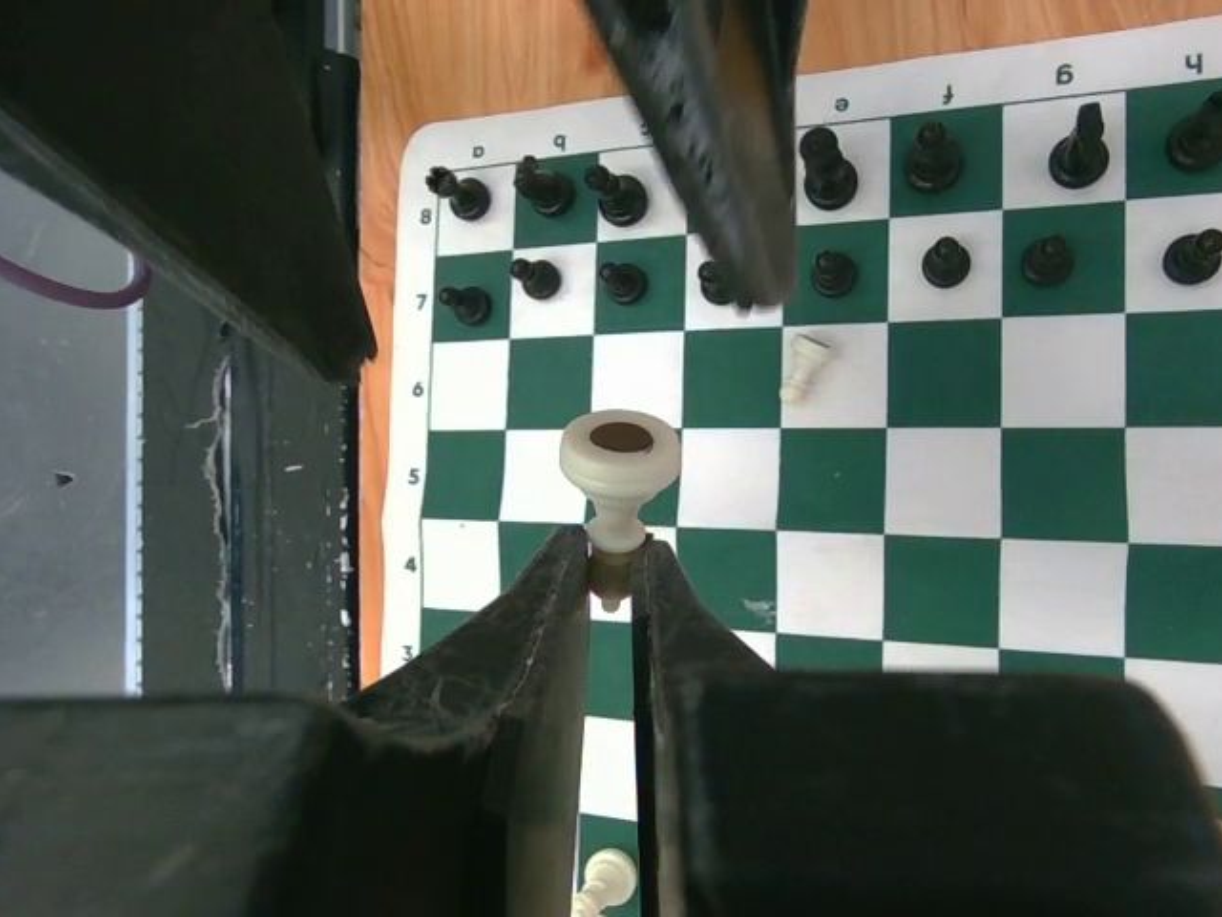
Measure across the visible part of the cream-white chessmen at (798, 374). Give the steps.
Physical span ~ 2.4 cm
Opposite edges: (785, 402), (816, 341)
Span in the image = sqrt((816 - 785)**2 + (402 - 341)**2) = 68 px
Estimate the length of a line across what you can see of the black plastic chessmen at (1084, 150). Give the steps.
Physical span ~ 2.3 cm
Opposite edges: (1062, 186), (1102, 124)
Span in the image = sqrt((1102 - 1062)**2 + (186 - 124)**2) = 74 px
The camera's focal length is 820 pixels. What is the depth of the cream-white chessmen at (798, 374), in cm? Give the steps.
Distance = focal length * physical span / span in the image = 820 * 2.4 / 68 = 28.9 cm
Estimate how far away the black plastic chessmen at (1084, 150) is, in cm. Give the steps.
Distance = focal length * physical span / span in the image = 820 * 2.3 / 74 = 25.5 cm
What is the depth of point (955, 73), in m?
0.283
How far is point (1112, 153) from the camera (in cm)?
26.7
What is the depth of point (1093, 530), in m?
0.262
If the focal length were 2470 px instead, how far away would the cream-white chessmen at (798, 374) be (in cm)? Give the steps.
Distance = focal length * physical span / span in the image = 2470 * 2.4 / 68 = 87.2 cm
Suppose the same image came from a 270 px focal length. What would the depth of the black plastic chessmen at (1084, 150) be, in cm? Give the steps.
Distance = focal length * physical span / span in the image = 270 * 2.3 / 74 = 8.4 cm
